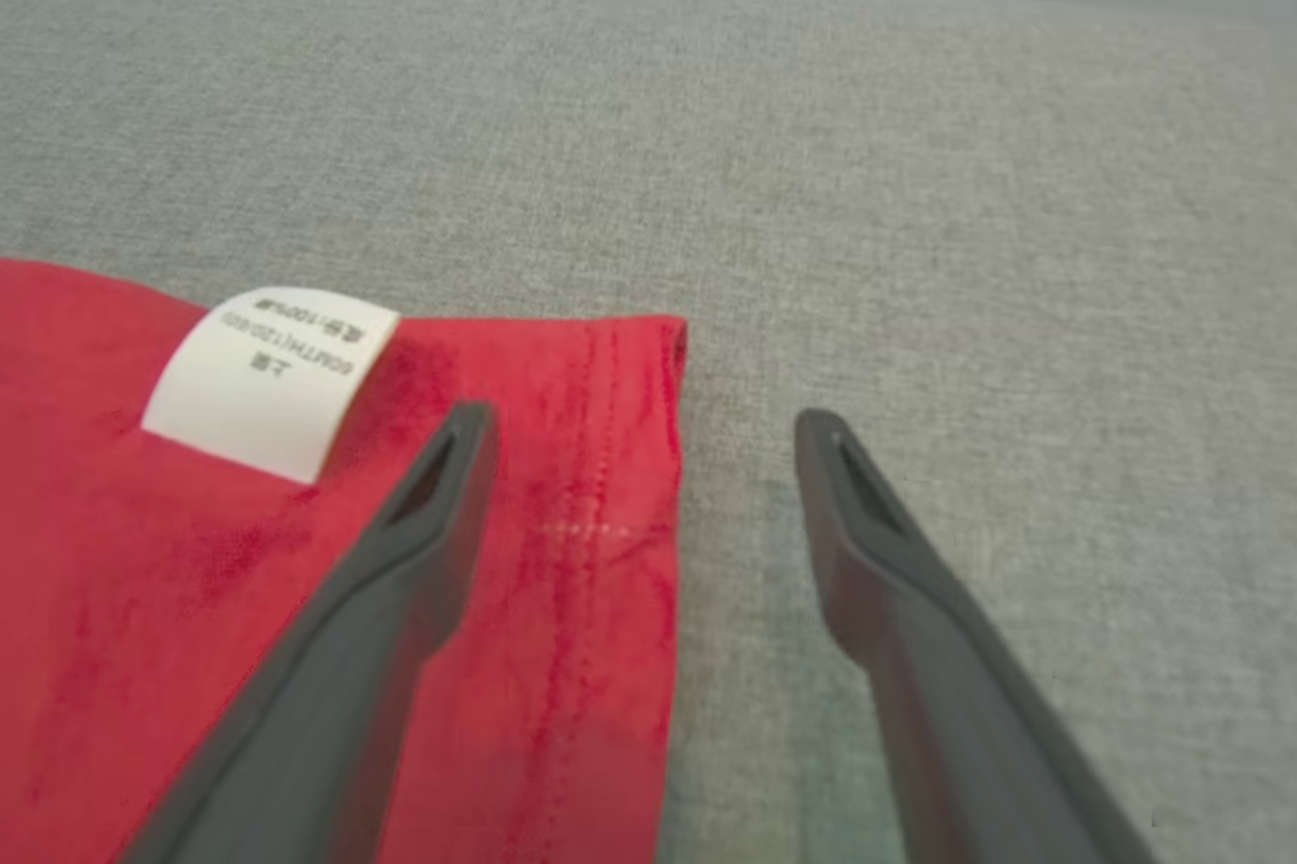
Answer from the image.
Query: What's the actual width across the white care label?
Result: about 2.5cm
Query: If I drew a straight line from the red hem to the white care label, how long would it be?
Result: about 5.0cm
